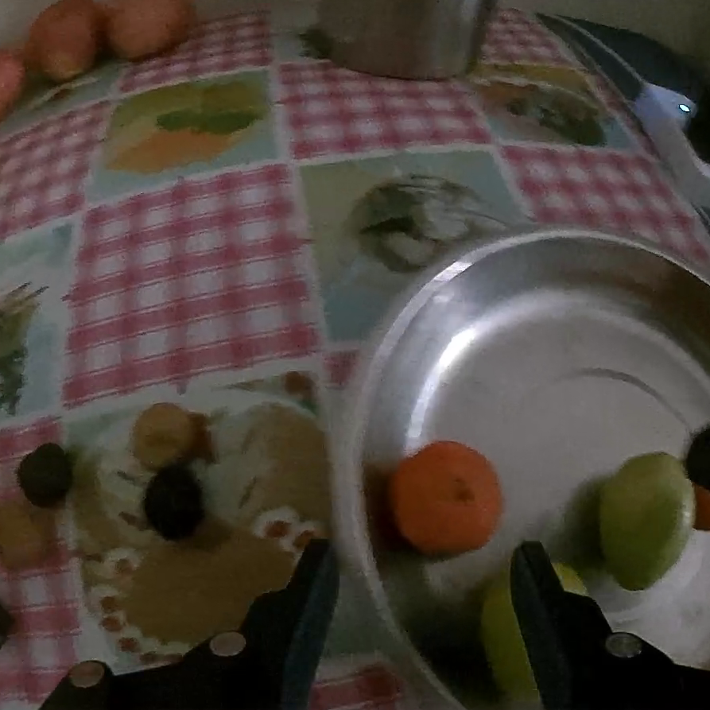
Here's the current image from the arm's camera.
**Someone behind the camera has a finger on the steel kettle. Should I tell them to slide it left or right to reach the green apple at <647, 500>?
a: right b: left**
a

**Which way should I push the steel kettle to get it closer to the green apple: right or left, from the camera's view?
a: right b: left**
a

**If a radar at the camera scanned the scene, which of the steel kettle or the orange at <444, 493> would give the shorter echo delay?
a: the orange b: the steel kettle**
a

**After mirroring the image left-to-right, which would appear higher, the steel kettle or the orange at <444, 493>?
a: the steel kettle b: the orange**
a

